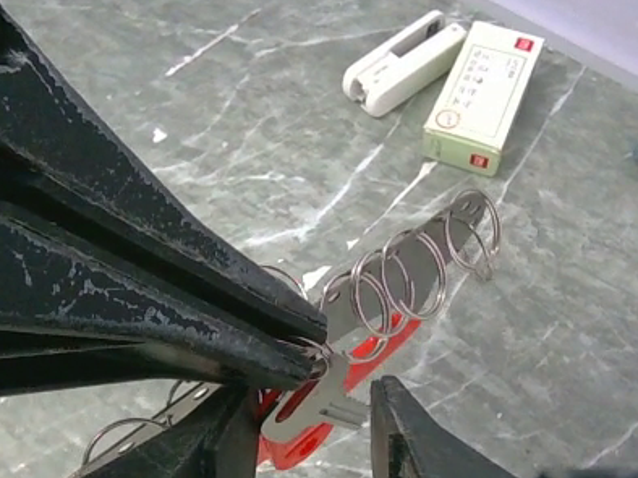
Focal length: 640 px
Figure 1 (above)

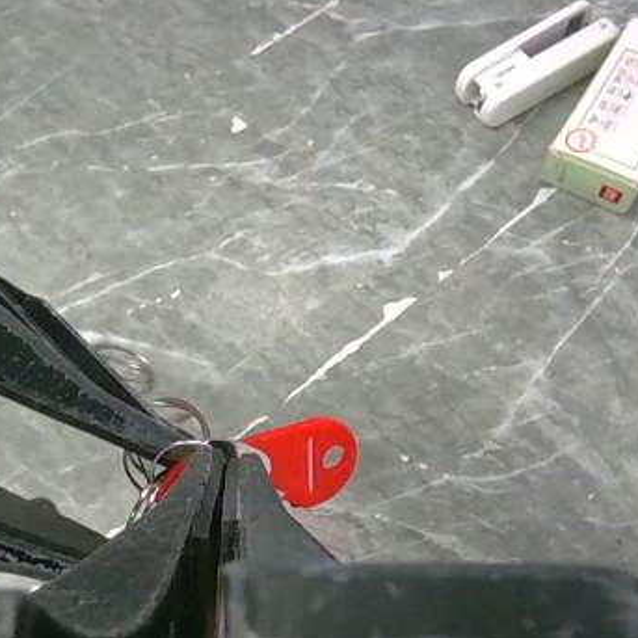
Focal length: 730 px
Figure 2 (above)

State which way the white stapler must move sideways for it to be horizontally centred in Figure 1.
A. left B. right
A. left
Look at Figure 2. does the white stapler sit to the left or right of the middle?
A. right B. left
A. right
